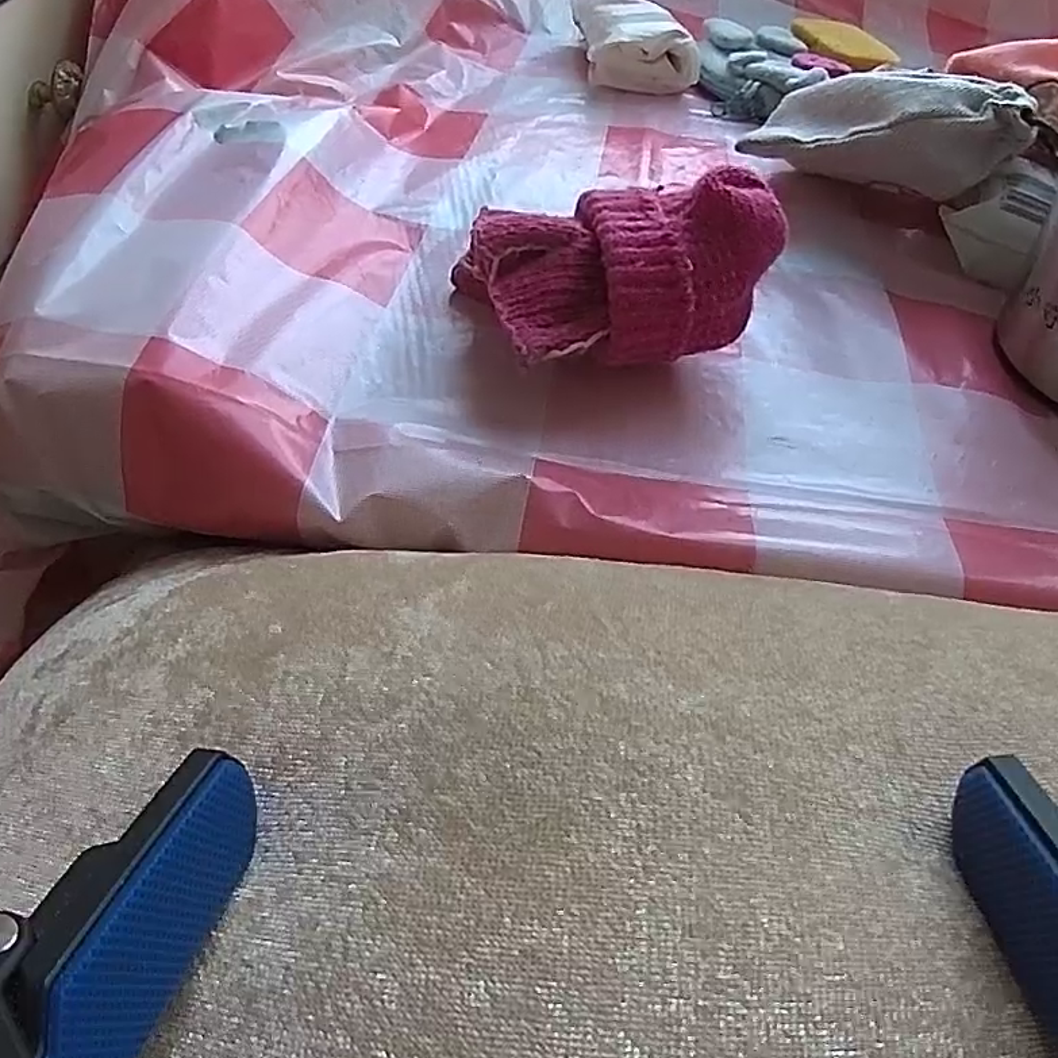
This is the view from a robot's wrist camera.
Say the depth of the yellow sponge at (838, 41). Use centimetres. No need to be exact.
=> Somewhere near 42 centimetres.
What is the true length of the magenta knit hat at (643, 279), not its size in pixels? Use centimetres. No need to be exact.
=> Around 8 centimetres, longest side.
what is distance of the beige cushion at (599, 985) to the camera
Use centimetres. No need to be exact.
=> The camera is 9 centimetres from the beige cushion at (599, 985).
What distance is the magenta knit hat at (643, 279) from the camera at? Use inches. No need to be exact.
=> 8 inches.
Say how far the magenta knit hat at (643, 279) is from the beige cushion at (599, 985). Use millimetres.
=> Estimated: 170 millimetres.
